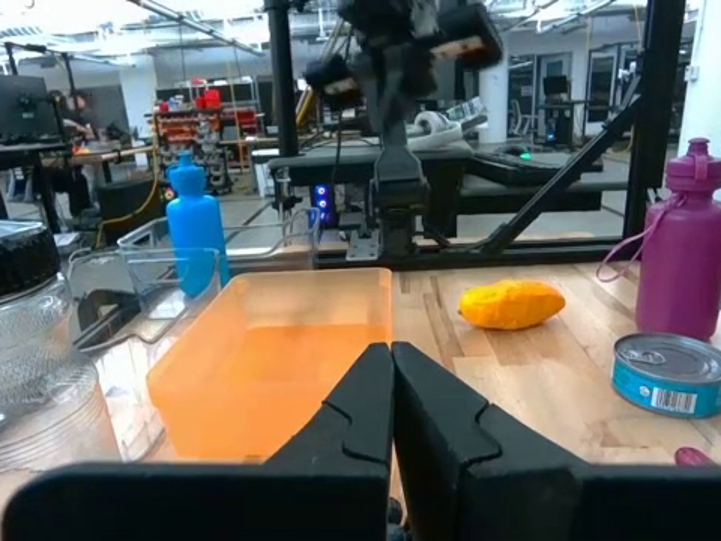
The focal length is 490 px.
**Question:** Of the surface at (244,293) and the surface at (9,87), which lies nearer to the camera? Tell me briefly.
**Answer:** The surface at (244,293), by the look of it.

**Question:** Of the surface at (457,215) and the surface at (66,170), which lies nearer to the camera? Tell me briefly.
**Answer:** The surface at (457,215), by the look of it.

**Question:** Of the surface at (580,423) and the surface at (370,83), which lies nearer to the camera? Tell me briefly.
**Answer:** The surface at (580,423), by the look of it.

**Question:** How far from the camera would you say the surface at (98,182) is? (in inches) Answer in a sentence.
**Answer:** That's 178.7 inches.

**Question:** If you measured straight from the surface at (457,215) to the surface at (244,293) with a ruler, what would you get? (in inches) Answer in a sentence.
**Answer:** I get 25.5 inches.

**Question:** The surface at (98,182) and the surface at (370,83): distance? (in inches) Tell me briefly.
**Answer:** 190.2 inches or so.

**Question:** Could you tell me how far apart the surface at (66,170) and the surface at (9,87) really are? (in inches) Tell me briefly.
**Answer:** 33.4 inches

